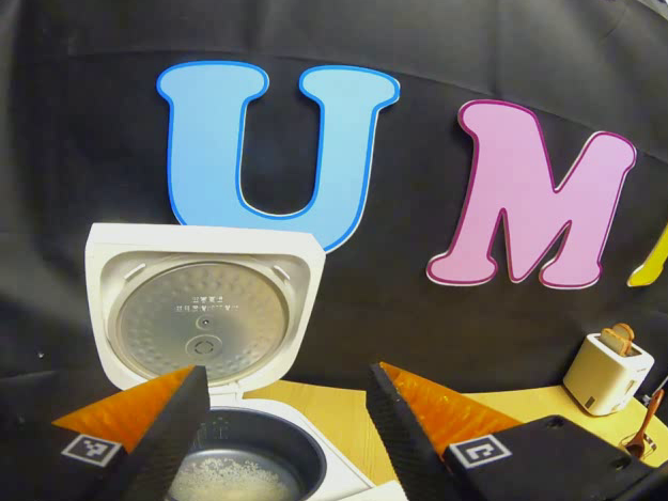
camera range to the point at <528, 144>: 41.8 cm.
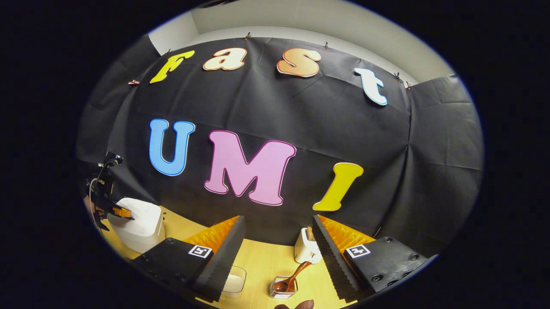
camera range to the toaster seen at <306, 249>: 45.5 cm.
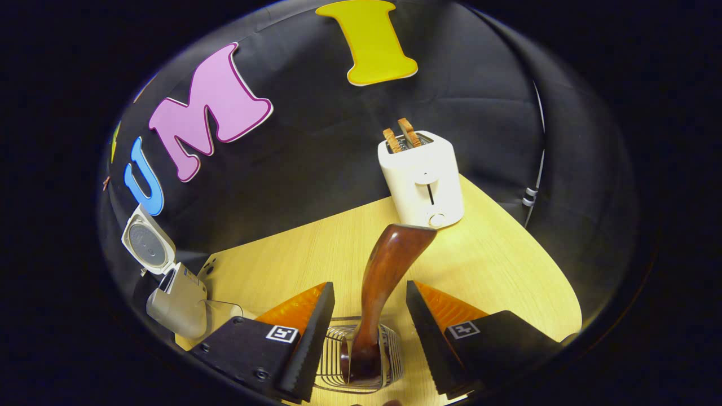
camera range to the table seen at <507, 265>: 18.4 cm.
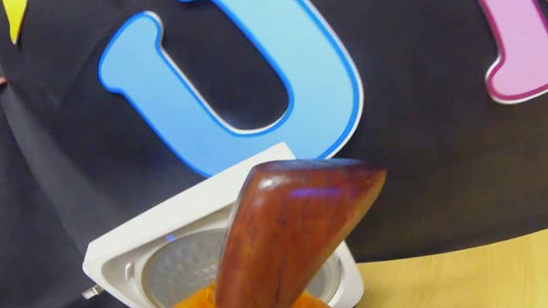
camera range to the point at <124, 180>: 47.3 cm.
